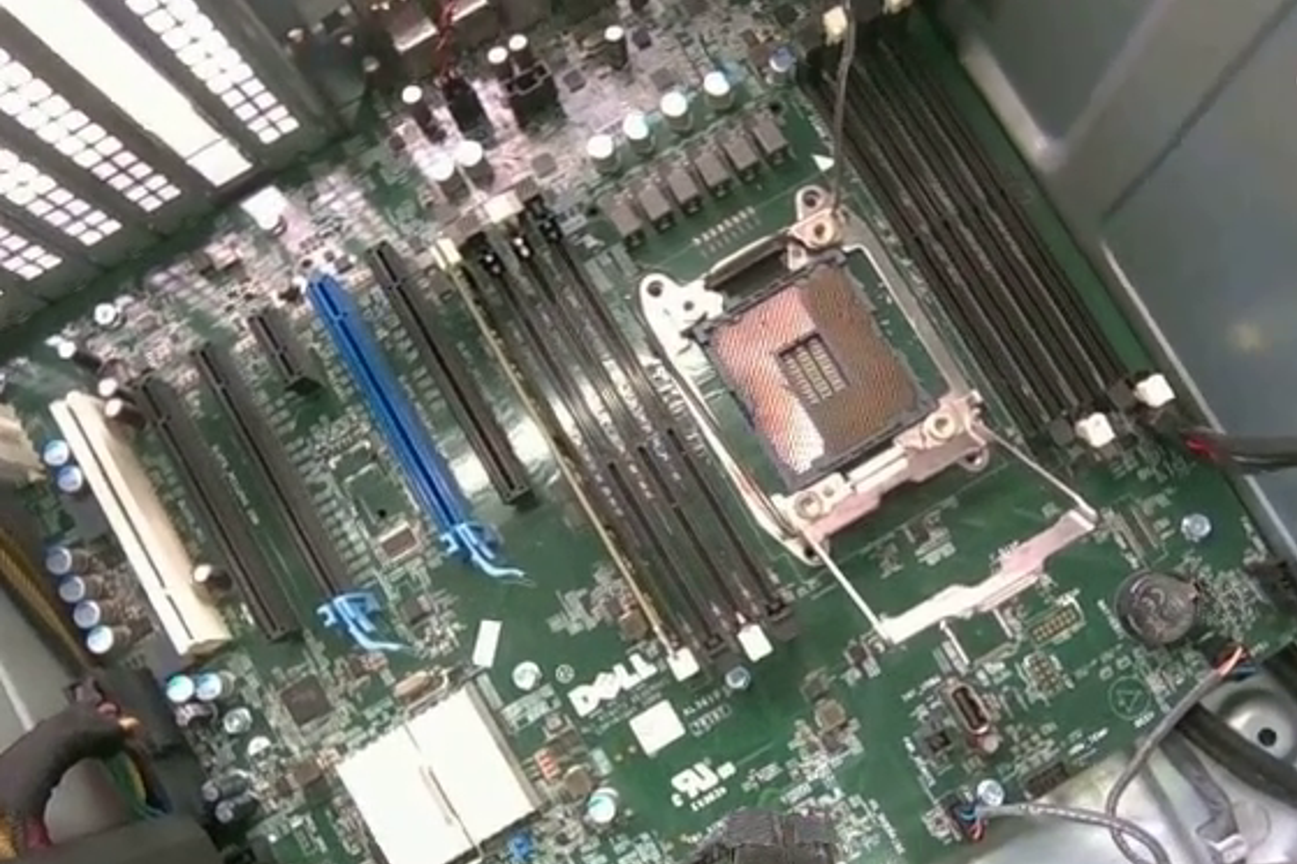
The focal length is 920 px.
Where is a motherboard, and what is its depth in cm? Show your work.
Location: (619, 459)
Edges: (209, 776), (1060, 224)
Apparent size = √((1060 - 209)² + (776 - 224)²) = 1014 px
Actual size ≈ 31.0 cm
Distance from the camera = focal length · actual size / apparent size = 920 · 31.0 / 1014 = 28.1 cm
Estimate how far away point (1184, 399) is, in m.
0.274
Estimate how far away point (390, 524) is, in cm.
27.7
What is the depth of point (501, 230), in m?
0.270
